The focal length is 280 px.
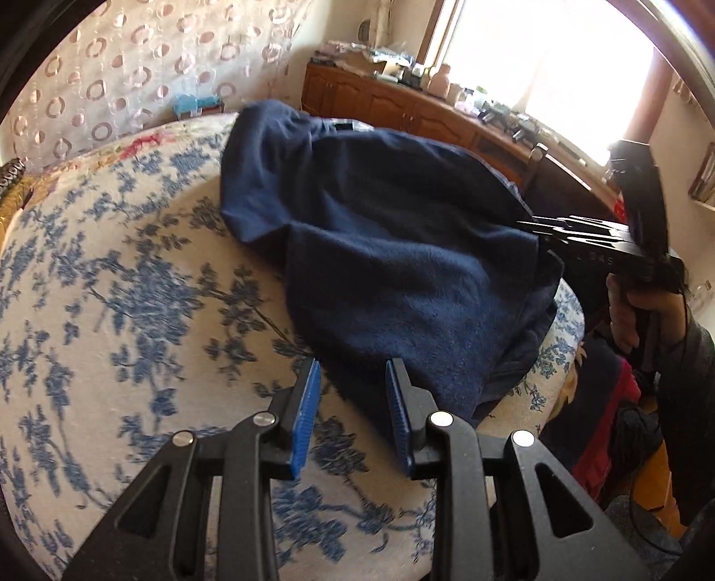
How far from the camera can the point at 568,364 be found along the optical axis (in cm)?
18.5

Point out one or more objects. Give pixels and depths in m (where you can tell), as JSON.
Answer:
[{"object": "dark navy garment", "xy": [393, 250], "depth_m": 0.159}, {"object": "blue-flowered bedspread", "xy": [112, 313]}]

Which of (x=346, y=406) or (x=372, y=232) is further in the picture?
(x=372, y=232)

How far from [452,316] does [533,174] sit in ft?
2.083

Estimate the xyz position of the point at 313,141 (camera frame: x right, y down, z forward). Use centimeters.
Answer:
(-3.9, -14.4, 22.3)

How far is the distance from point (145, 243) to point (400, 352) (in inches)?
7.78

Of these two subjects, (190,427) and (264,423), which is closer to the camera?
(264,423)

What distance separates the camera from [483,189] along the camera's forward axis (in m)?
0.218

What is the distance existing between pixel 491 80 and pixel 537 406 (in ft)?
5.937

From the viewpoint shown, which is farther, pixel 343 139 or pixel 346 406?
pixel 343 139

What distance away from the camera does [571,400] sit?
1.366ft

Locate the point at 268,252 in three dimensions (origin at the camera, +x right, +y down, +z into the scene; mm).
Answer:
(-57, -30, 174)

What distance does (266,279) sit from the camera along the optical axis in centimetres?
17.1

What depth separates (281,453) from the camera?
0.065 m

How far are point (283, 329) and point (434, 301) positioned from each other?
0.289 feet

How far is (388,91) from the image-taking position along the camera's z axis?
1211 millimetres

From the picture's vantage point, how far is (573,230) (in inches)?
8.02

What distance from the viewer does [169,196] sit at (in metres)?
0.199
